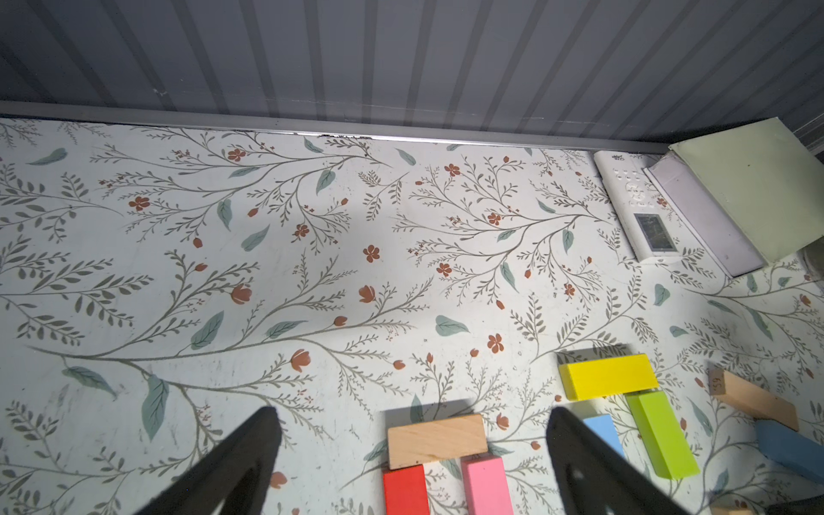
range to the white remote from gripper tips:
42 cm.
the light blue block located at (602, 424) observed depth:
24 cm.
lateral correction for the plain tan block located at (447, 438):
Right.
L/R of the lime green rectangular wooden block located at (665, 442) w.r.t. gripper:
Right.
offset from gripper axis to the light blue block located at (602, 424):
16 cm to the right, 14 cm down.
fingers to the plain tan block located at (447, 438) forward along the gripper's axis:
7 cm.
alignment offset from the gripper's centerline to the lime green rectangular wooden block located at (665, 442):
22 cm to the right, 16 cm down.
